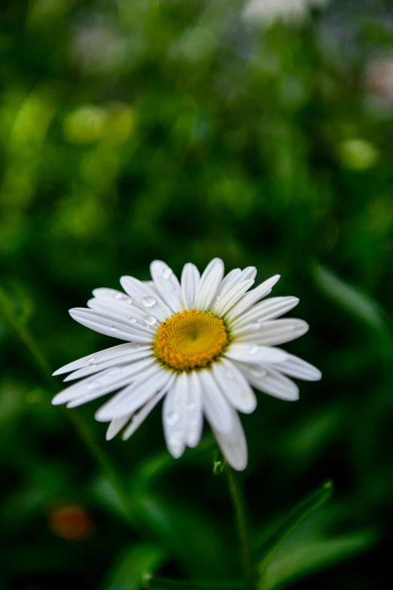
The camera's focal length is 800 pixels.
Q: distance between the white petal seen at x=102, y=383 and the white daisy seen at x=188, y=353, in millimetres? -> ~22 mm
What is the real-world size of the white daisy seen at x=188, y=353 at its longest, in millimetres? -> I'd say 61 mm.
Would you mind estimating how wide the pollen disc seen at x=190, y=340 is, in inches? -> The pollen disc seen at x=190, y=340: about 0.7 in.
